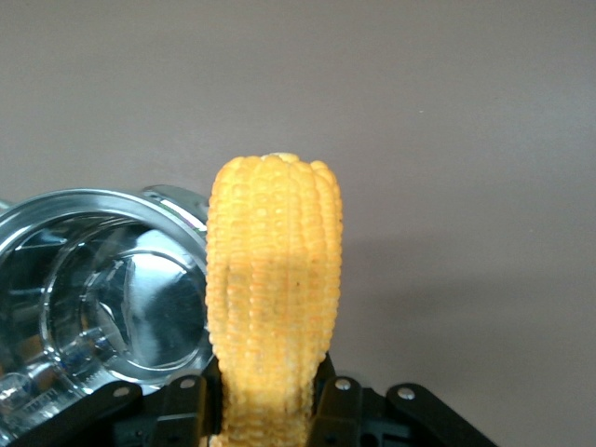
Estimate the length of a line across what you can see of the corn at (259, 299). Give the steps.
Physical size ~ 4.6 cm
Endpoints: (206, 299), (337, 301)
Size in pixels = sqrt((337 - 206)**2 + (301 - 299)**2) = 131 px
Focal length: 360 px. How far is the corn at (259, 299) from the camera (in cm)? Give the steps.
Depth = focal length * physical size / size in pixels = 360 * 4.6 / 131 = 12.6 cm
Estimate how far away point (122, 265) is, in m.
0.348
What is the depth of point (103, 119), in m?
0.397
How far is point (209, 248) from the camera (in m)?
0.128
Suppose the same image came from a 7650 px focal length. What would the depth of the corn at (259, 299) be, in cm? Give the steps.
Depth = focal length * physical size / size in pixels = 7650 * 4.6 / 131 = 268.6 cm
